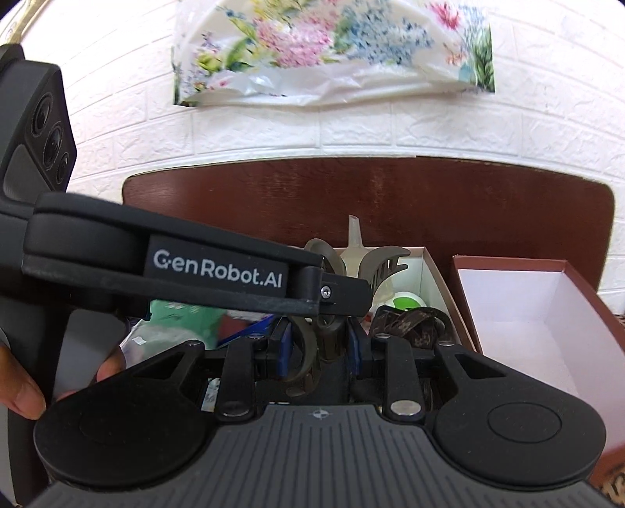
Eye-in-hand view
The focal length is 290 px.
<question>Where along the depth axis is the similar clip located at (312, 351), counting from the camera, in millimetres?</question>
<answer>123 mm</answer>
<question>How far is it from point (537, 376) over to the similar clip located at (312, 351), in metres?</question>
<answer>0.324 m</answer>
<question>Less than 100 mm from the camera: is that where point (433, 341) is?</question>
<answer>no</answer>
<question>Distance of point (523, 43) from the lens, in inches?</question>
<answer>10.8 in</answer>
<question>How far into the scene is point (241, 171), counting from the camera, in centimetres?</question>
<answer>39.3 cm</answer>
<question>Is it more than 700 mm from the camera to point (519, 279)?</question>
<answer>no</answer>
